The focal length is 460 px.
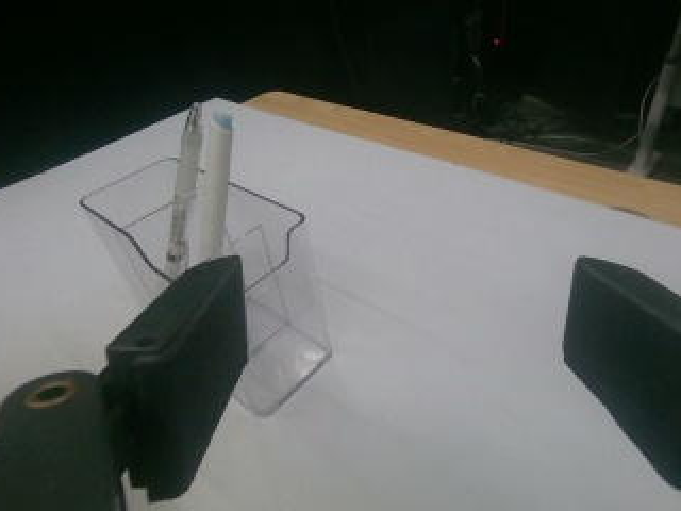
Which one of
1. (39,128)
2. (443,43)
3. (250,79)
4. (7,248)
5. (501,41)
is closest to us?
(7,248)

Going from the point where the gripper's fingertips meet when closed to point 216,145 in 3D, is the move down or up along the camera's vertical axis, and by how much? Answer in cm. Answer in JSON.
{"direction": "up", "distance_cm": 6.4}

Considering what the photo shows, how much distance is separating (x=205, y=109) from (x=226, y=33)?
2.016 feet

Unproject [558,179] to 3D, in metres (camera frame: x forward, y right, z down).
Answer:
(0.440, 0.212, -0.073)

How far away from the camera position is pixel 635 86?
1558 mm

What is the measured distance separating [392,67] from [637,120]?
0.922 meters

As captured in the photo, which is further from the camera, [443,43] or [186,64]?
[443,43]

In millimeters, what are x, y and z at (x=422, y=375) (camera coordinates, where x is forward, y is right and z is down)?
(266, 48, 70)

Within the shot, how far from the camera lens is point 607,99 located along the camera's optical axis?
1611mm

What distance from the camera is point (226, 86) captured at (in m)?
1.177

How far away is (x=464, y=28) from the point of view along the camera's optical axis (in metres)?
1.781

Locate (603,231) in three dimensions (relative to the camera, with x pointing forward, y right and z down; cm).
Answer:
(34.7, 20.2, -1.9)

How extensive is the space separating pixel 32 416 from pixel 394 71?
5.373 feet

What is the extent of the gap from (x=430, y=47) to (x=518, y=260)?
4.686ft

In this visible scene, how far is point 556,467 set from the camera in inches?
8.52

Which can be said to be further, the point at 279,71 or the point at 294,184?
the point at 279,71

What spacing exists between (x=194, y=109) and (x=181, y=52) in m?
0.937

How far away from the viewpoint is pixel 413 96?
64.05 inches

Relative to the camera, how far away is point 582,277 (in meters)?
0.090

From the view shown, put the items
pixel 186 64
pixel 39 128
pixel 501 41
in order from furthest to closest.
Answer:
pixel 501 41 → pixel 186 64 → pixel 39 128

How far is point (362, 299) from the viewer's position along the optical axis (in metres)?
0.321

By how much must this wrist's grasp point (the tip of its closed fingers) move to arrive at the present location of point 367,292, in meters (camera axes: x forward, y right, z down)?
(0.213, 0.006, 0.020)

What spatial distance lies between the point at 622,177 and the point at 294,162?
325 mm

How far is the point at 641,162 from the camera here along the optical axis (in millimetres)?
1549

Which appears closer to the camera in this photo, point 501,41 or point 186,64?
point 186,64

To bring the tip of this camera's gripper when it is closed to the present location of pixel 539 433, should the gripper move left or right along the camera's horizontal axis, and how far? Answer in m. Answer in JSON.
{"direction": "right", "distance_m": 0.088}

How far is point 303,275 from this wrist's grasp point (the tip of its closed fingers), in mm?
126
